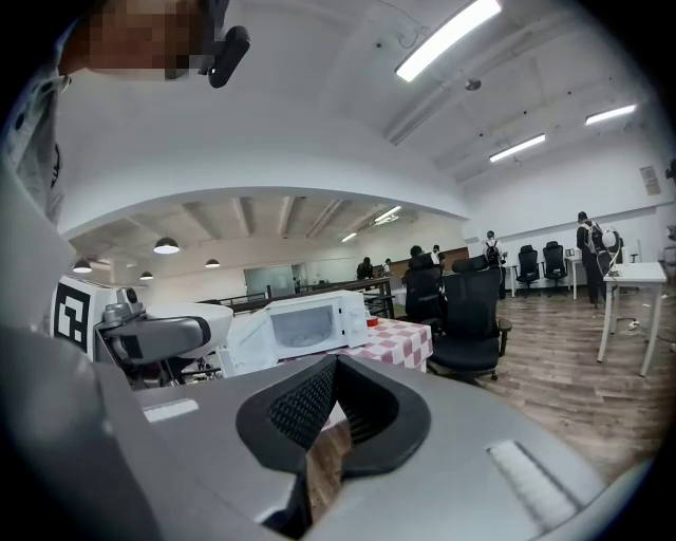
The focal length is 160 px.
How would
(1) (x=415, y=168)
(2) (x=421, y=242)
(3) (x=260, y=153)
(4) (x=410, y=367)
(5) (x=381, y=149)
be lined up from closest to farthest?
(4) (x=410, y=367), (3) (x=260, y=153), (5) (x=381, y=149), (1) (x=415, y=168), (2) (x=421, y=242)

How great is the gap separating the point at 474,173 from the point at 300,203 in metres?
4.991

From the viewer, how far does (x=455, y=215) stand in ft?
10.399

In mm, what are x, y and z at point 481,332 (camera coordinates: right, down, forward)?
(1168, 480, 1012)

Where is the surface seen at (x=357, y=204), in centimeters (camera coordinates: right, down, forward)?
(58.3, -225.7, 488.8)

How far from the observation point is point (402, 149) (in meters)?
2.522

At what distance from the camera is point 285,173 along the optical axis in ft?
5.026

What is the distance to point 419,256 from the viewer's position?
5.527 feet

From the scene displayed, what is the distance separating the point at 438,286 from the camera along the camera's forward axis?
143.2cm

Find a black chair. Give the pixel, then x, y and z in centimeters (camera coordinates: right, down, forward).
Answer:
[465,317], at (109.7, 37.9, 115.3)

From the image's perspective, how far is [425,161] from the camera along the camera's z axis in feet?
9.302

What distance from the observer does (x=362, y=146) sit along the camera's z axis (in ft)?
6.805

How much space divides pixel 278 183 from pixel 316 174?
1.556 ft

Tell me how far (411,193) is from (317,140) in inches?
68.02

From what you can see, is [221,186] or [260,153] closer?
[221,186]

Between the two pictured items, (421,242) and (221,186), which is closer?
(221,186)

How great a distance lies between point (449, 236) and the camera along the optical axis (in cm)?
424.2

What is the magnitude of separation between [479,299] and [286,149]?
2.523m
